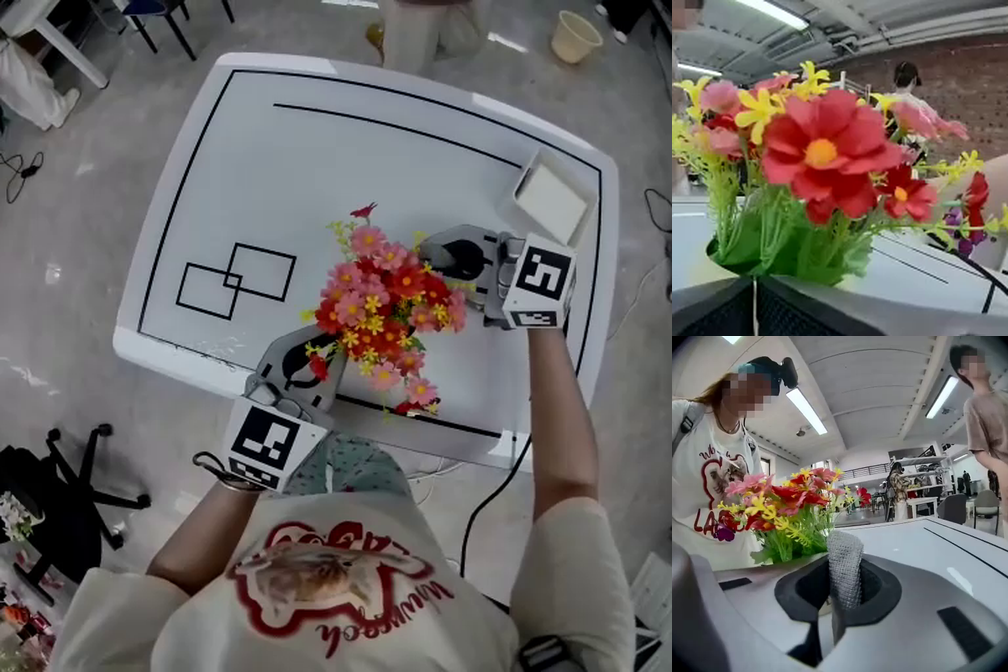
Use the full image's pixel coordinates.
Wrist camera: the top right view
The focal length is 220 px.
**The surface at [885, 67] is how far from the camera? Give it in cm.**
328.9 cm

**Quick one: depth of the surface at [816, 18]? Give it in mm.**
3059 mm

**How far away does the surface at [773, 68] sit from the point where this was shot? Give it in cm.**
453.5 cm

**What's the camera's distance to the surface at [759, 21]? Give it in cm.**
306.5 cm

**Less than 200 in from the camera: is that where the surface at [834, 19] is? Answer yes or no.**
yes

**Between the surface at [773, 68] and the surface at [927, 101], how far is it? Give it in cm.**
330.0 cm

